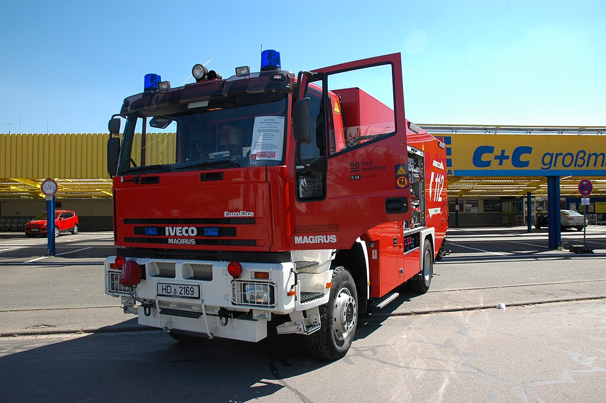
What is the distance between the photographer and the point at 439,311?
7102 mm

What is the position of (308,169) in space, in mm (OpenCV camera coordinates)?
(56, -304, 3994)

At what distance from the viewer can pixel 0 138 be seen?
669 inches

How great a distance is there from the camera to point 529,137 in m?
17.4

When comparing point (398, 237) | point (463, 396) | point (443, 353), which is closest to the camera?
point (463, 396)

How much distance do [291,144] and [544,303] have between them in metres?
6.38

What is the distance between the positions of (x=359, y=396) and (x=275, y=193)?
200 cm

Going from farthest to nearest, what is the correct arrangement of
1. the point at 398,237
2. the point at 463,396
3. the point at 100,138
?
the point at 100,138 > the point at 398,237 > the point at 463,396

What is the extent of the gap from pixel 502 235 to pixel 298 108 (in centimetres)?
2629

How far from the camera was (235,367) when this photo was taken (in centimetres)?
451

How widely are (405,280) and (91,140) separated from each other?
1486 cm

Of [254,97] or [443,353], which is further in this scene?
[443,353]

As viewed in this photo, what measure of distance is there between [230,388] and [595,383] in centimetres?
349

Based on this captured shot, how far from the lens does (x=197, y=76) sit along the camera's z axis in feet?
14.9

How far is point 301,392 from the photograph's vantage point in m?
3.83

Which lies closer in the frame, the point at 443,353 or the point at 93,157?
the point at 443,353

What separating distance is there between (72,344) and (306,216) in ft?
12.5

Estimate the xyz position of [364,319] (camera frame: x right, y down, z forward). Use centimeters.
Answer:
(97, 186, 654)

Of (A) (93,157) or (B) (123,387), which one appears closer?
(B) (123,387)

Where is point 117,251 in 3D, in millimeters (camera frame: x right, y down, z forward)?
(-2122, 574, 4746)

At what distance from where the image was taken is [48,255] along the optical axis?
50.9 feet

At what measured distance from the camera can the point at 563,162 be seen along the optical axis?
1753cm

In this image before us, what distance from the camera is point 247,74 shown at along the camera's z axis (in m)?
4.30
